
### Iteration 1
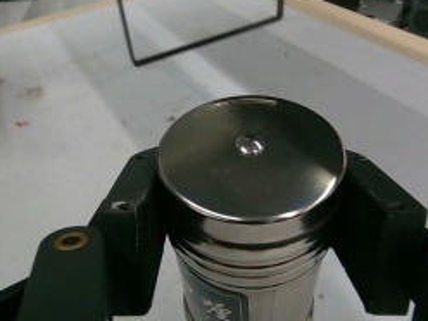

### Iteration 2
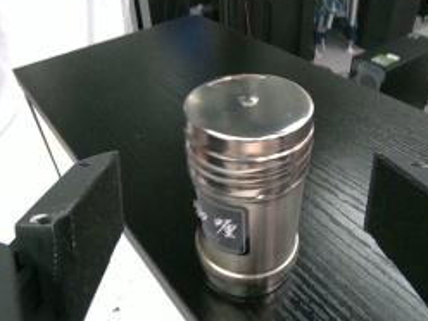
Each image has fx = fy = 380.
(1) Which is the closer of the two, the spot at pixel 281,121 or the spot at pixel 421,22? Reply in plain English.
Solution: The nearer one is the spot at pixel 281,121.
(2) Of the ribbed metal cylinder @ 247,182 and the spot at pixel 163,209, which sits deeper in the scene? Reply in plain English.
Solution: My answer is the spot at pixel 163,209.
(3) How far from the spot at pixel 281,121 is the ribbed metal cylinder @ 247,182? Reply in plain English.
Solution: Around 2.1 cm.
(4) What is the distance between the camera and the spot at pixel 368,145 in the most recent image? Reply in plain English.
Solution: Looks like 22.7 cm.
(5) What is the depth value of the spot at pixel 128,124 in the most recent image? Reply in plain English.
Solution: The camera is 25.8 cm from the spot at pixel 128,124 in the most recent image.
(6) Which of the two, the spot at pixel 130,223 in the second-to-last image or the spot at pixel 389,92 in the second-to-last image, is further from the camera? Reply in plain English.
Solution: It's the spot at pixel 389,92 in the second-to-last image.
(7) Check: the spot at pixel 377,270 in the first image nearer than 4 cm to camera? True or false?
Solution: False.
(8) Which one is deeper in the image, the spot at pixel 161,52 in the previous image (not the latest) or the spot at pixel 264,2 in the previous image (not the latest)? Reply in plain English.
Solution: The spot at pixel 264,2 in the previous image (not the latest), I'd say.
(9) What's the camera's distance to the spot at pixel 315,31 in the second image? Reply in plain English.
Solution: 219.7 cm or so.
